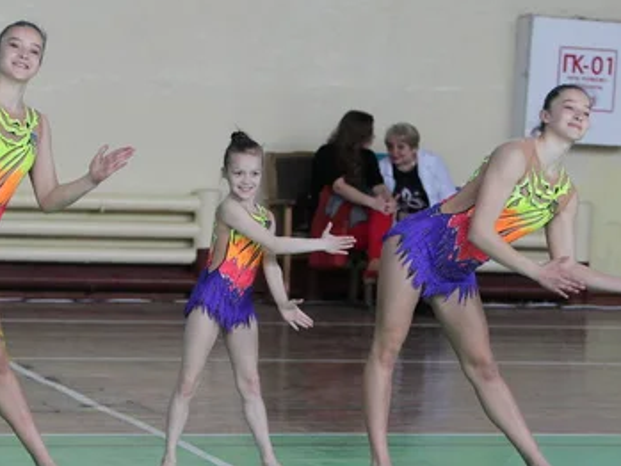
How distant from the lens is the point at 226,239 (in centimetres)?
735

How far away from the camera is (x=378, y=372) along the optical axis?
23.9 feet

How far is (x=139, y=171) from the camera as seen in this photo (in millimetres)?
15848

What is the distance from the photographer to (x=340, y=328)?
14.1 metres

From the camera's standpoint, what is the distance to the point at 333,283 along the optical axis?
54.3ft

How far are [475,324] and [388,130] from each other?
25.0 ft

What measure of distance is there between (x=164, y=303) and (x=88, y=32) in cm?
236

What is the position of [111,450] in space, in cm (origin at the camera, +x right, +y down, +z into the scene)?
(-85, 93, 798)

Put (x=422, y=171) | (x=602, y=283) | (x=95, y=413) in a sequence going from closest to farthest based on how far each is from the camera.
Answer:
(x=602, y=283) → (x=95, y=413) → (x=422, y=171)

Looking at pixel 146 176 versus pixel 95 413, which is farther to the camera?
pixel 146 176

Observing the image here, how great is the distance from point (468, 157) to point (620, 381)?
553 centimetres

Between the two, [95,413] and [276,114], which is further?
[276,114]

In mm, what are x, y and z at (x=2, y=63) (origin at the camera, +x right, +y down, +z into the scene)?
(-1113, -615, 6780)

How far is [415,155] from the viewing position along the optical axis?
49.2ft

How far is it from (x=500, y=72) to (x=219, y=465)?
9.53 metres

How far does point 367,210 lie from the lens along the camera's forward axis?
595 inches

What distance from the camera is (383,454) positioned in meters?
7.21

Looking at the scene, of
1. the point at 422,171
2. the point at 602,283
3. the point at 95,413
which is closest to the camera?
the point at 602,283

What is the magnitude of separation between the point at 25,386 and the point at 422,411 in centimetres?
214

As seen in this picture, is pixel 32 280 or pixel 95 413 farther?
pixel 32 280

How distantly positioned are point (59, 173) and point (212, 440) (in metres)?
7.48

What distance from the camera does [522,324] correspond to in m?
15.0

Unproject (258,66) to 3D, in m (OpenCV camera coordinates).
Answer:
(-0.44, -1.42, 16.04)
